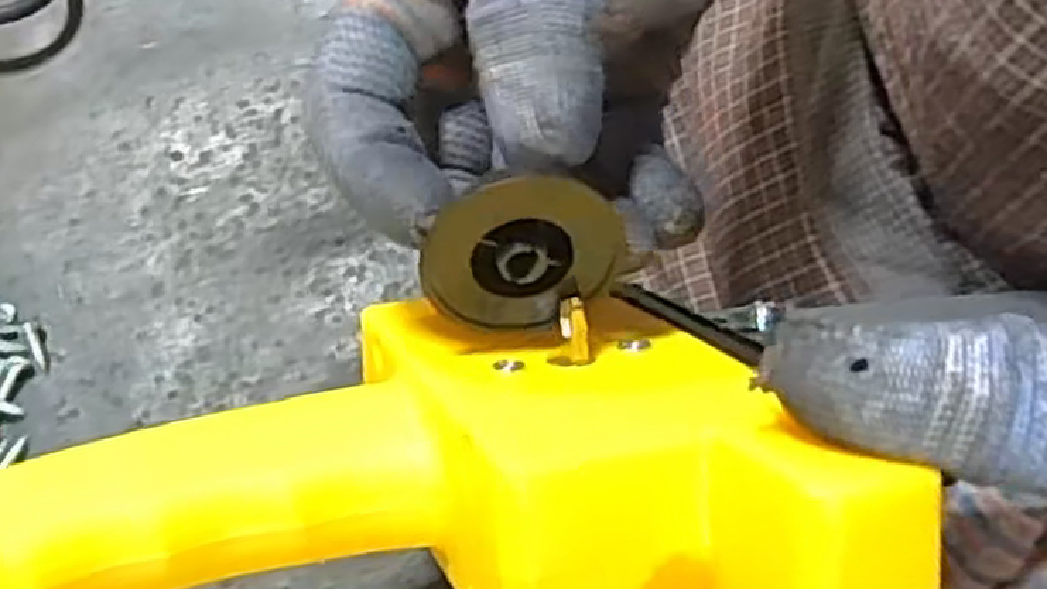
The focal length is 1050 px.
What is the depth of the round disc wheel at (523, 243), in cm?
20.1
